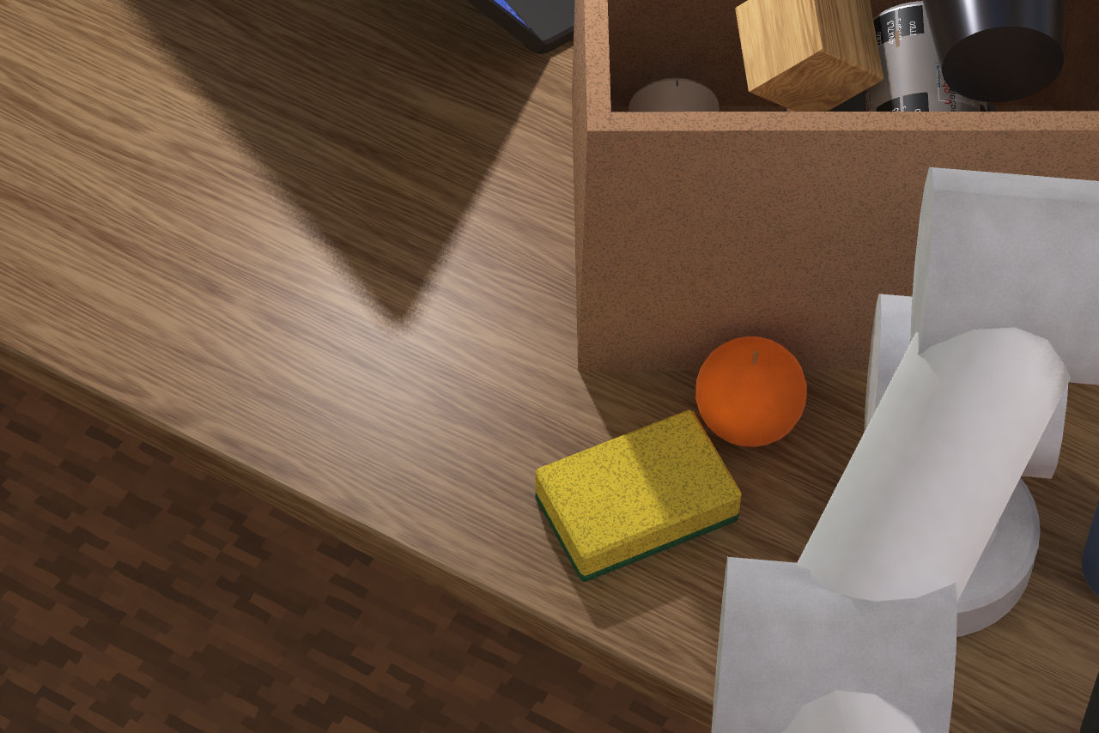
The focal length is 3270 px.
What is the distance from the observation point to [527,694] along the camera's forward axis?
8.011ft

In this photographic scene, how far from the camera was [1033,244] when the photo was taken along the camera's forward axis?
132.9cm

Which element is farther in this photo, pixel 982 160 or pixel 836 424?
pixel 836 424

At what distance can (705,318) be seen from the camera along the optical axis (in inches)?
71.10

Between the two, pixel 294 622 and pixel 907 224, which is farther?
pixel 294 622

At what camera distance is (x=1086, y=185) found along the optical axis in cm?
135.2

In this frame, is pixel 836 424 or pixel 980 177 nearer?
pixel 980 177

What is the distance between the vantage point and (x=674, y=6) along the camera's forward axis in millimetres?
1874

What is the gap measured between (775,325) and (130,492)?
860 mm

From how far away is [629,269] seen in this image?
1.77 metres

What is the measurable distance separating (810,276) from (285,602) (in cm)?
81.9

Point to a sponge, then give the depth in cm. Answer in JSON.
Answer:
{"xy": [637, 495], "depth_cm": 176.9}

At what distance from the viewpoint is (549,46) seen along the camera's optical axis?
1970mm

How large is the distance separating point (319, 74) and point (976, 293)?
0.72 meters

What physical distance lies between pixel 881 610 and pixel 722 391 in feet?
1.56

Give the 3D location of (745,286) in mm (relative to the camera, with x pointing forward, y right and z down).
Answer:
(1781, 107, -44)

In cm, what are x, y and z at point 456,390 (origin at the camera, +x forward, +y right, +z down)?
(183.9, -5.2, 1.3)

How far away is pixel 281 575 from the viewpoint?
2.50 m
